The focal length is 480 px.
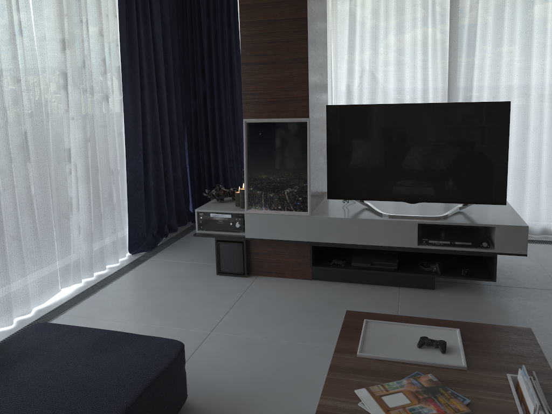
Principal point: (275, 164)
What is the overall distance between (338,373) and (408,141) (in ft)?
6.47

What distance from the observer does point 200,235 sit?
12.1 feet

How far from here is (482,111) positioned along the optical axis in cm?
320

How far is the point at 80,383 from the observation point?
5.86 feet

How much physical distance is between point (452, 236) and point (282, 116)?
4.72ft

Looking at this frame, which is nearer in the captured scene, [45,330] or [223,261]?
[45,330]

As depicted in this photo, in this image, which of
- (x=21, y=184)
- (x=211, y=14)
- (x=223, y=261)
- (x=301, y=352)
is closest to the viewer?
(x=301, y=352)

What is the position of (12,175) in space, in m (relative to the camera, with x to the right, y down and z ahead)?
(-1.63, 0.07, 2.94)

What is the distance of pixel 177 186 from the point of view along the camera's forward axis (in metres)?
4.99

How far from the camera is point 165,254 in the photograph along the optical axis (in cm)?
422

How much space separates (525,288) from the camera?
10.9 feet

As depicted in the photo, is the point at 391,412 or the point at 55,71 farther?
the point at 55,71

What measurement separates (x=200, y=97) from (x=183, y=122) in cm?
35

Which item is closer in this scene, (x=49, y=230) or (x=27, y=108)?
(x=27, y=108)

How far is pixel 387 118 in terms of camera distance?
133 inches

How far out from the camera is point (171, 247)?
14.5 ft

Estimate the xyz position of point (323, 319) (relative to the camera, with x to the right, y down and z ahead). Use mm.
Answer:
(289, 953, 2921)

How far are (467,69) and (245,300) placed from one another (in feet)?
9.50

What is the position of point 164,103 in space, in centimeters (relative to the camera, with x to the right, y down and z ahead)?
(-109, -59, 464)

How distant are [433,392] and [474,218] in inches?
73.3

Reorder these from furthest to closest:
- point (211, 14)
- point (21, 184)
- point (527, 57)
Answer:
1. point (211, 14)
2. point (527, 57)
3. point (21, 184)

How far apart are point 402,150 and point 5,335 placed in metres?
2.80

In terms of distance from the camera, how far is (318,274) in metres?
3.52
